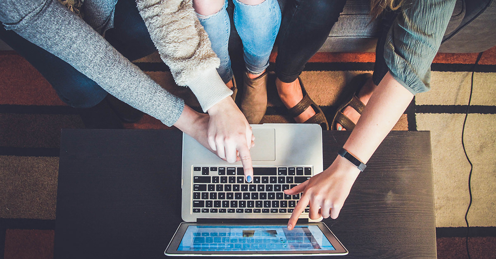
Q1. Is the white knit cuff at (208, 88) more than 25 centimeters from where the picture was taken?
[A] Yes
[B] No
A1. A

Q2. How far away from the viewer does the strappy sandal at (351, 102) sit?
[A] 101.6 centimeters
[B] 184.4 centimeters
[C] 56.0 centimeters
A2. A

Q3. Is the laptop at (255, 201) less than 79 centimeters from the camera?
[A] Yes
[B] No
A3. A

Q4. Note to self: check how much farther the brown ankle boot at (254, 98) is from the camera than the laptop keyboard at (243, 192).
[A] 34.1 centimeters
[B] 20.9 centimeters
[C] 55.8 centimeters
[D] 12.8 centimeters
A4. A

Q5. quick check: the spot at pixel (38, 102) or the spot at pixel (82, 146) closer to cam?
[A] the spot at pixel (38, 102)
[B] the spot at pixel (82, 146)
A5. B

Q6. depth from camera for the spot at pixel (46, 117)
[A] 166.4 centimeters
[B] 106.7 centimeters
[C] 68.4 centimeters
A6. B

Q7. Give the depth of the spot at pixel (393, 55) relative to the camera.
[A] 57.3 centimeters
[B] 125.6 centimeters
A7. A

